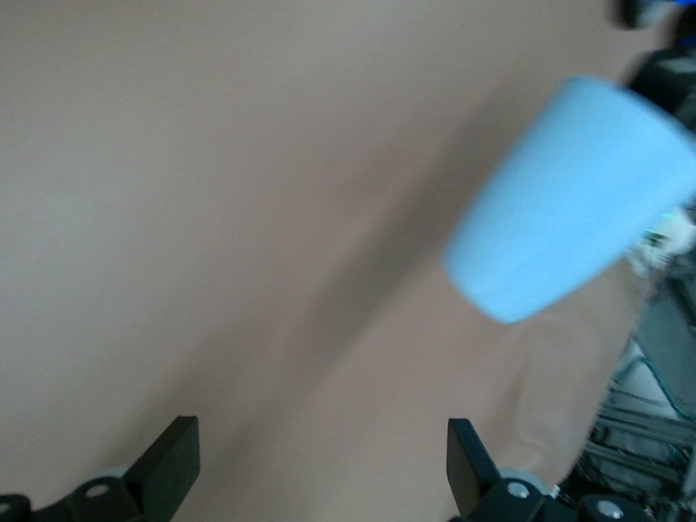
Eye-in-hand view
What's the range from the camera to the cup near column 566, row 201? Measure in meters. Roughly 0.278m.
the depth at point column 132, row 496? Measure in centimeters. I'd say 10.6cm.
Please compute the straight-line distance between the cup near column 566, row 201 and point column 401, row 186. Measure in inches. That's roughly 14.0in.
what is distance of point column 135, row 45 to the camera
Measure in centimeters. About 44.7cm.
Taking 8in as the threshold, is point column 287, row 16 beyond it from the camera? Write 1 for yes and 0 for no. 1
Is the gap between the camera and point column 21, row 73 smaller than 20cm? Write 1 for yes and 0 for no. 0
